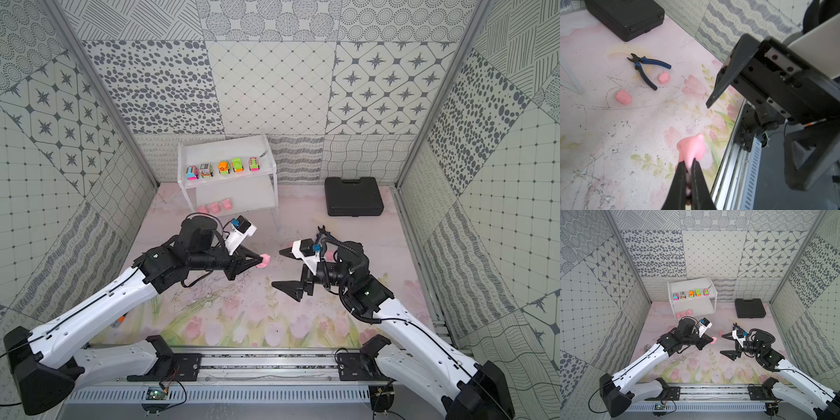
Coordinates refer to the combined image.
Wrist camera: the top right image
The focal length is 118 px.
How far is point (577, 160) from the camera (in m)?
0.26
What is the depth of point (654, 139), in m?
0.34
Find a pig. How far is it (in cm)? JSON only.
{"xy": [692, 147], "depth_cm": 9.4}
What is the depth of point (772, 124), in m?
0.36
